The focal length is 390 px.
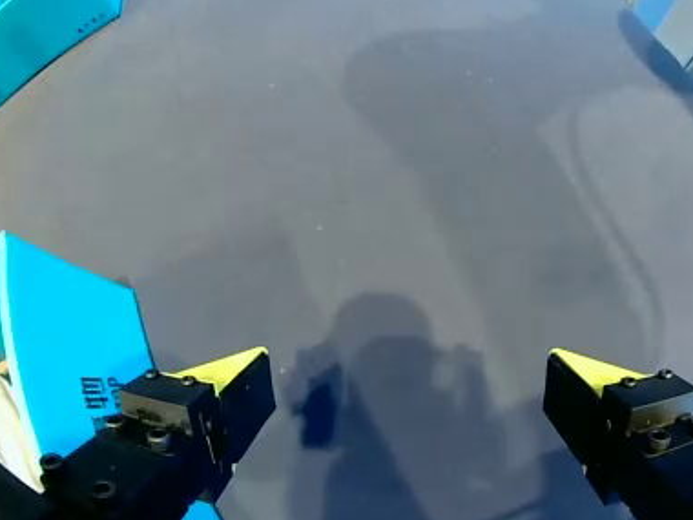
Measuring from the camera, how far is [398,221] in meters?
0.282

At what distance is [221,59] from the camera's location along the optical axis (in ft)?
1.144

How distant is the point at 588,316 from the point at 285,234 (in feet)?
0.778

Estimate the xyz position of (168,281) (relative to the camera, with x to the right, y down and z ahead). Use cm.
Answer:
(-14.5, 2.1, 29.1)

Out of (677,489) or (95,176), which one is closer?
(677,489)

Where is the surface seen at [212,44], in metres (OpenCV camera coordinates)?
(-0.156, -0.226, 0.357)

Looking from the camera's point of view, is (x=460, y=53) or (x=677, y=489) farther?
(x=460, y=53)

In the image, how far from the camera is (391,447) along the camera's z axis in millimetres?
242

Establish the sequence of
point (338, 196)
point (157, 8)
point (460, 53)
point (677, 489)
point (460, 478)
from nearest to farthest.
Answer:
point (677, 489) < point (460, 478) < point (338, 196) < point (460, 53) < point (157, 8)

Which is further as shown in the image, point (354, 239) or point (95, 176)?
point (95, 176)

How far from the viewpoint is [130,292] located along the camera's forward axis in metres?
0.286

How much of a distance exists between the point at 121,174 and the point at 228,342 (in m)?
0.199

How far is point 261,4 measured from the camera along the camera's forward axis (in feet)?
1.206

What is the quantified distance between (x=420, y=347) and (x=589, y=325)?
12.9 cm

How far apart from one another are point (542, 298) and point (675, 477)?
0.232 m

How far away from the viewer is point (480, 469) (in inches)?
9.05

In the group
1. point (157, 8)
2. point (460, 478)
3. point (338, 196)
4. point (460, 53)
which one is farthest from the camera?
point (157, 8)

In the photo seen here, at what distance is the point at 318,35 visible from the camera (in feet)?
1.123

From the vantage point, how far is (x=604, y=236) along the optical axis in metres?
0.259

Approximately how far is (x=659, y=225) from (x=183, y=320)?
404 mm

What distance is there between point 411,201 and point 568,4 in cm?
33.4

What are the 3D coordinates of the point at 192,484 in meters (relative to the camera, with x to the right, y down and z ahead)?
(-0.034, 0.048, 0.067)

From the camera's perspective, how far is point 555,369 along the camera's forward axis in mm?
102
